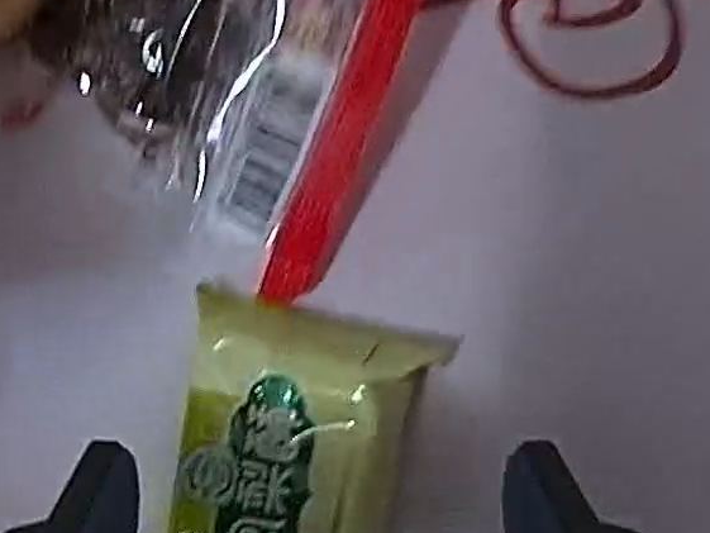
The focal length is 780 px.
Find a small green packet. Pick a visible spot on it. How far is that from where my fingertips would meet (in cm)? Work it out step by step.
Where the fingertips would meet: at (326, 467), depth ≈ 12.9 cm
Small green packet: at (300, 401), depth ≈ 13.1 cm
Forward = object depth - fingertip depth = 13.1 - 12.9 = 0.2 cm
Right of the fingertips ≈ -0.4 cm
Down from the fingertips ≈ -1.1 cm
Total distance = √(forward² + right² + down²) = √(0.2² + (-0.4)² + (-1.1)²) = 1.2 cm
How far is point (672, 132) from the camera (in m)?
0.144
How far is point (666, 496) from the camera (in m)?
0.129
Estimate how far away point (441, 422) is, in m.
0.141
